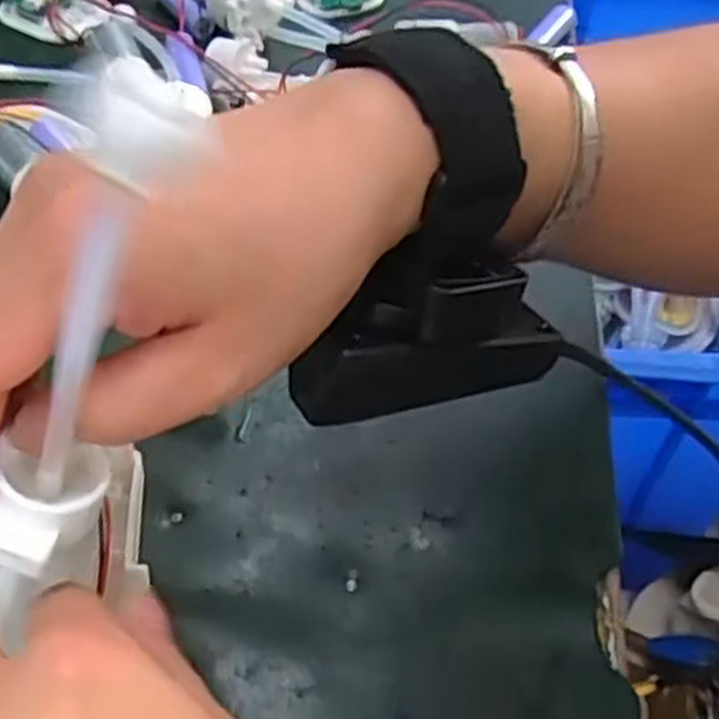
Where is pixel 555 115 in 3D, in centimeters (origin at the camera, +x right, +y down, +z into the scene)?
(4.9, -6.2, 23.7)

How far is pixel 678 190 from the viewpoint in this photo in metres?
0.260

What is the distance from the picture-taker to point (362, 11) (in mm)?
507

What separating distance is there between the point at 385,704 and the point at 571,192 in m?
0.148

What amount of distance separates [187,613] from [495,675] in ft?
0.299

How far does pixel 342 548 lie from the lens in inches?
11.52

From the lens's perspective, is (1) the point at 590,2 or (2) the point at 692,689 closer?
(2) the point at 692,689

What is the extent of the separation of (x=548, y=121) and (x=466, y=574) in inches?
5.50

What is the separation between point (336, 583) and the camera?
28.4cm

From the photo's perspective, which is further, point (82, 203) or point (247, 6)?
point (247, 6)

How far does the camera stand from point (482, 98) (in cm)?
21.3

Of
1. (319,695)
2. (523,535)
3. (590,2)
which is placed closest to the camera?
(319,695)

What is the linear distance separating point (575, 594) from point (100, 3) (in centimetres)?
38.8

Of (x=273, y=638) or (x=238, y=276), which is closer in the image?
(x=238, y=276)

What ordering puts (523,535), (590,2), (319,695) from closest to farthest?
(319,695)
(523,535)
(590,2)

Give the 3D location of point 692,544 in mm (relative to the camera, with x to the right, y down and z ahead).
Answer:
(163, 91, 465)

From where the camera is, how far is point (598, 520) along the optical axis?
1.025ft

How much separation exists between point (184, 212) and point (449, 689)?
160 mm

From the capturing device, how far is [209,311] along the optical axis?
18.5cm

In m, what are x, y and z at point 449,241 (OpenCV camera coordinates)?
(0.021, -0.028, 0.223)

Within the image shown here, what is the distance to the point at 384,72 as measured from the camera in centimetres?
21.3

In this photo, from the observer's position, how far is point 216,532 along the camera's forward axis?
293 millimetres

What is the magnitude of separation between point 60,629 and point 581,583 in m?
0.173
